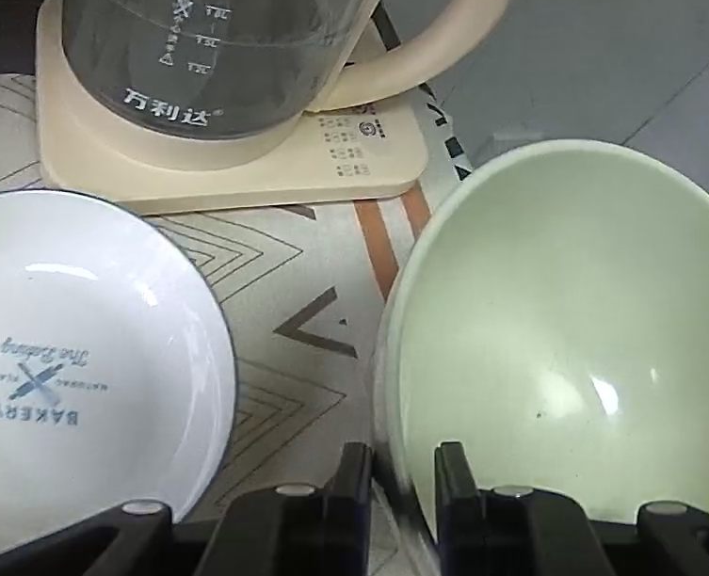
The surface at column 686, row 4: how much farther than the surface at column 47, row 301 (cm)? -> Roughly 36.9 centimetres
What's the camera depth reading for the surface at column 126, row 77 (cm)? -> Roughly 28.4 centimetres
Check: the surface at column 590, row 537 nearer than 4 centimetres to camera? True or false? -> False
